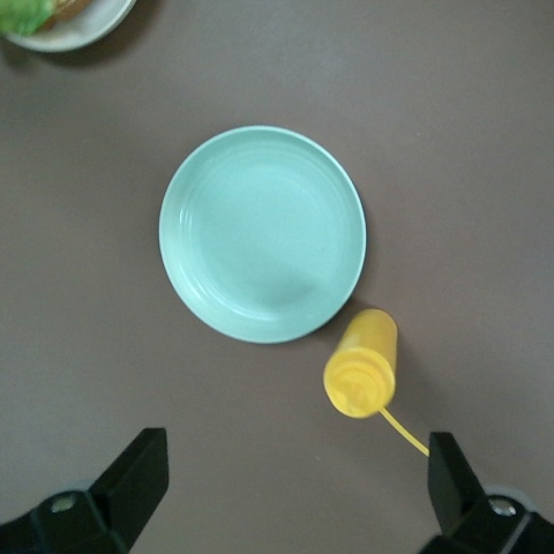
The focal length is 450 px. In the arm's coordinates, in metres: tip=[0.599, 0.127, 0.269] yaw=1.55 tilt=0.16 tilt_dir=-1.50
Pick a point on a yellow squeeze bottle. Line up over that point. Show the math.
Yellow squeeze bottle: at (360, 368)
Going straight down, the gripper lands at: (362, 303)
Offset right in the image ≈ 0.010 m
Offset up in the image ≈ -0.016 m
Image right, in the arm's axes = (cos(yaw), sin(yaw)) = (cos(1.55), sin(1.55)) = (0.021, 1.000)
Image up, in the arm's axes = (-sin(yaw), cos(yaw)) = (-1.000, 0.021)
Move = offset right × image right + offset up × image up = 0.010 × (0.021, 1.000) + (-0.016) × (-1.000, 0.021) = (0.016, 0.010) m
Target = tip + move = (0.599, 0.127) + (0.016, 0.010) = (0.615, 0.137) m
Distance to move = √(0.016² + 0.010²) = 0.019 m
Lined up already (within 0.02 m)? 0.019 < 0.02, so yes
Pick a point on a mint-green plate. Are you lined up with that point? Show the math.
Mint-green plate: at (263, 219)
Going straight down, the gripper lands at: (362, 303)
Offset right in the image ≈ -0.094 m
Offset up in the image ≈ 0.081 m
Image right, in the arm's axes = (cos(yaw), sin(yaw)) = (cos(1.55), sin(1.55)) = (0.021, 1.000)
Image up, in the arm's axes = (-sin(yaw), cos(yaw)) = (-1.000, 0.021)
Move = offset right × image right + offset up × image up = -0.094 × (0.021, 1.000) + 0.081 × (-1.000, 0.021) = (-0.083, -0.092) m
Target = tip + move = (0.599, 0.127) + (-0.083, -0.092) = (0.516, 0.035) m
Distance to move = √((-0.083)² + (-0.092)²) = 0.124 m
Lined up (within 0.02 m)? 0.124 ≥ 0.02, so no
